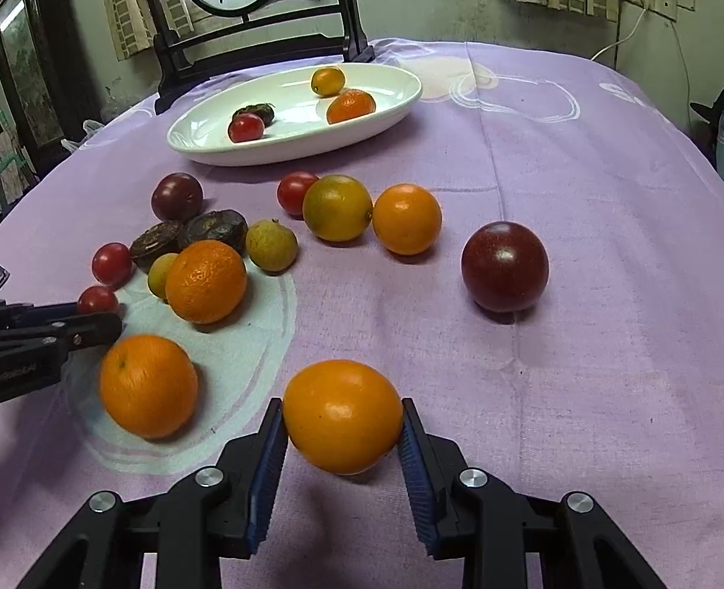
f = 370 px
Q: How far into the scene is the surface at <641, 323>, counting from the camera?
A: 5.8 in
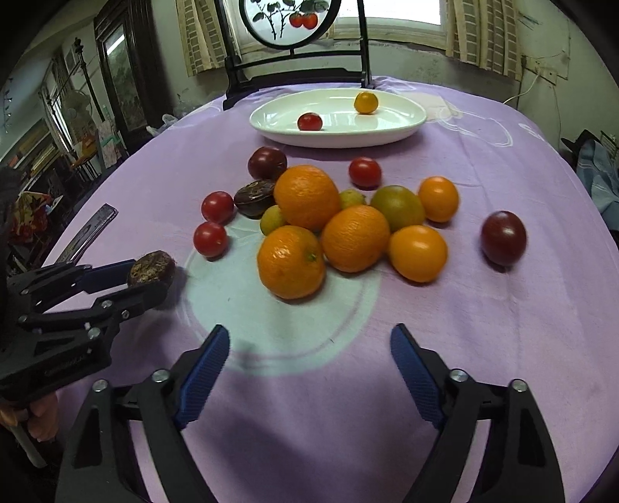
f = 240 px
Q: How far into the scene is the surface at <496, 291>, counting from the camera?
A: 5.2 in
